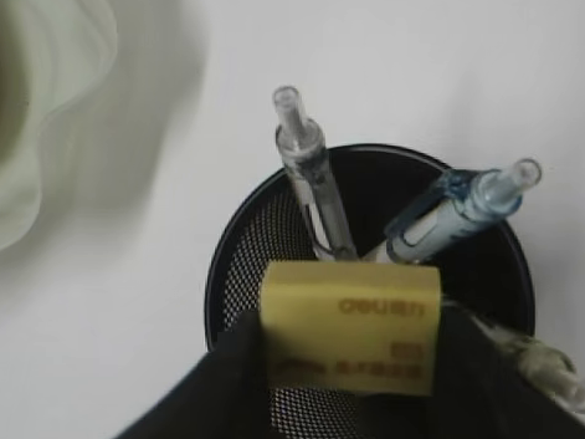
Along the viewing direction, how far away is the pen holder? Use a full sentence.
The camera depth at the pen holder is 6.2 inches.

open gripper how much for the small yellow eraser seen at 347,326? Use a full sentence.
The breadth of the small yellow eraser seen at 347,326 is about 1.2 inches.

